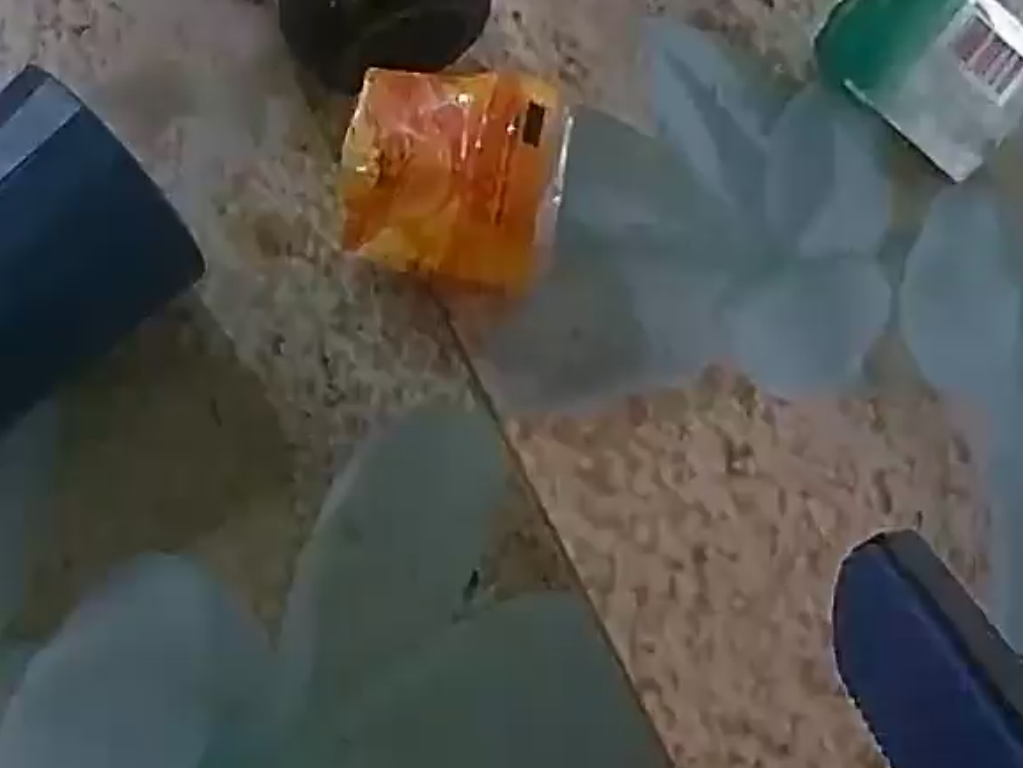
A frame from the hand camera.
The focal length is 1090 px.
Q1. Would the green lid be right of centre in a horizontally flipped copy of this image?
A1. no

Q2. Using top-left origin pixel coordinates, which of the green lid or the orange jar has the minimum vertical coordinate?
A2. the green lid

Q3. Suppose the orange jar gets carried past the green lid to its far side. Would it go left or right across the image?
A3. right

